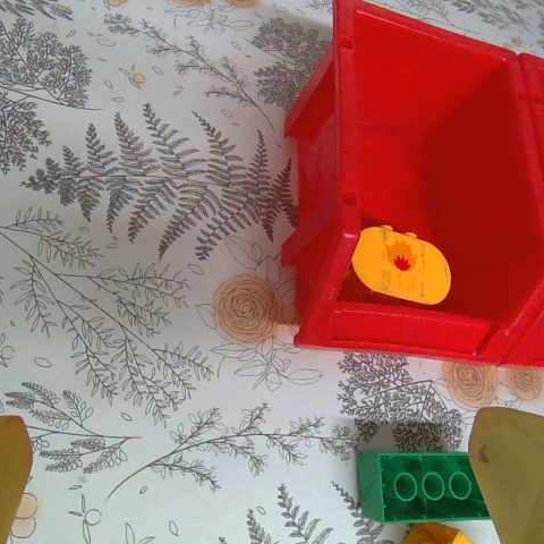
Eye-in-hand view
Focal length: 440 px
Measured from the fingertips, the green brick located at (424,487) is 175 millimeters away.
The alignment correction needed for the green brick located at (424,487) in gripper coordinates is 91 millimeters right and 124 millimeters down.
